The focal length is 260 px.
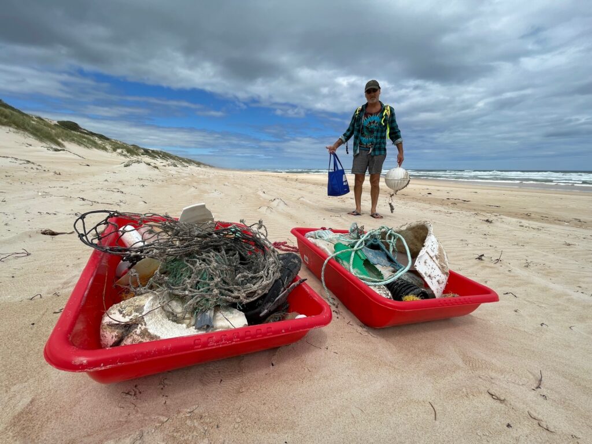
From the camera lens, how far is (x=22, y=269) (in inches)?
92.3

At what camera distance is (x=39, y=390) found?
132cm

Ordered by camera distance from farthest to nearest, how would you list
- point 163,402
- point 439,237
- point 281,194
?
point 281,194 > point 439,237 > point 163,402

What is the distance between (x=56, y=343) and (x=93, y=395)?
438 mm

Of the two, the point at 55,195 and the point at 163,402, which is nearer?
the point at 163,402

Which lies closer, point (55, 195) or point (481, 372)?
point (481, 372)

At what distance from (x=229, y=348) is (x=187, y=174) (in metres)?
13.3

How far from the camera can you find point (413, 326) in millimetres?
1999

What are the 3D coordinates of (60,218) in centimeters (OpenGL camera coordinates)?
(-326, 4, -366)

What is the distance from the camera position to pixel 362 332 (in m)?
1.92

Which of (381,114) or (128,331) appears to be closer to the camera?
(128,331)

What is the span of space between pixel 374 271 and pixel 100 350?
187 cm

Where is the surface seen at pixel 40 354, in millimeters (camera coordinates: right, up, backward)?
(-1464, -759, -1515)

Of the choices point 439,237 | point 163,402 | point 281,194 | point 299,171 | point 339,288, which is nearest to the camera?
point 163,402

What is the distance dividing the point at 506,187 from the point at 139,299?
2008 cm

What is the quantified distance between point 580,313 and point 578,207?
354 inches

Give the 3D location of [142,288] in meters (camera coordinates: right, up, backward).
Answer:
(-0.97, -0.42, -1.68)

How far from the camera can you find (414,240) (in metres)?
2.52

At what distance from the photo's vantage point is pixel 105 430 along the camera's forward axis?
1164 mm

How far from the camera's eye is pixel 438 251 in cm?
212

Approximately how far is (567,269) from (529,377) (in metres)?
2.68

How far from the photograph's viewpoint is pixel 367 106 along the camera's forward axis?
494cm

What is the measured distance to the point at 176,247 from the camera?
5.99 feet
